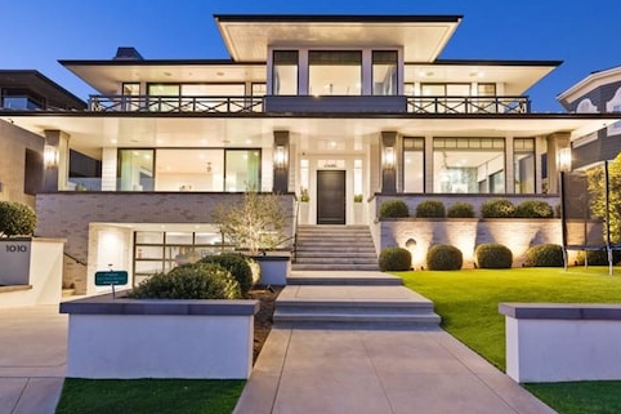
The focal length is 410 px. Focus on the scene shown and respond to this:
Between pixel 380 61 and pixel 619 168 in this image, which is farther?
pixel 380 61

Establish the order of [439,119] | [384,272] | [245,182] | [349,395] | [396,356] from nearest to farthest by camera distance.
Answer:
1. [349,395]
2. [396,356]
3. [384,272]
4. [439,119]
5. [245,182]

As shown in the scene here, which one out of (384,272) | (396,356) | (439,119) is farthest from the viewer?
(439,119)

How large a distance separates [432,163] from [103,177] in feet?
47.4

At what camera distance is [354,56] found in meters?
17.5

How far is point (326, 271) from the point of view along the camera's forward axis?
41.5 ft

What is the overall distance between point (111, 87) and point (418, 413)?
20.9 metres

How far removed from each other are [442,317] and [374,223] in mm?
8168

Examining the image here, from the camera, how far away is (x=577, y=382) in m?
4.28

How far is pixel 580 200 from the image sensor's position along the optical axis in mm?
11436

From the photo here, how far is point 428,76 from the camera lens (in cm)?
1910

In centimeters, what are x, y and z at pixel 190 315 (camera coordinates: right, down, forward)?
(-130, 117, 444)

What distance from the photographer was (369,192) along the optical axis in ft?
57.5

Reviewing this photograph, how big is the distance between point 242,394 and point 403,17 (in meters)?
15.2

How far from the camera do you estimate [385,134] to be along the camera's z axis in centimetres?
1630

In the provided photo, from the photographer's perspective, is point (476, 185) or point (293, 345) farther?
point (476, 185)

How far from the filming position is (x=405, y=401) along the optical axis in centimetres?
389

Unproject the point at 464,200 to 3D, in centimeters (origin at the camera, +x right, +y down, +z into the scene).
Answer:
(572, -23, 1530)

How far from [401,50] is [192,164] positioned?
1037 cm

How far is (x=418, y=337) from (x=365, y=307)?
1.33 meters

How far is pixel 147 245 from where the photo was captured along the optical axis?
18.0m

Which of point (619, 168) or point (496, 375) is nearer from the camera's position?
point (496, 375)

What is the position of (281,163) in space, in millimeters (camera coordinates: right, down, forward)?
(-1111, -1682, 15992)
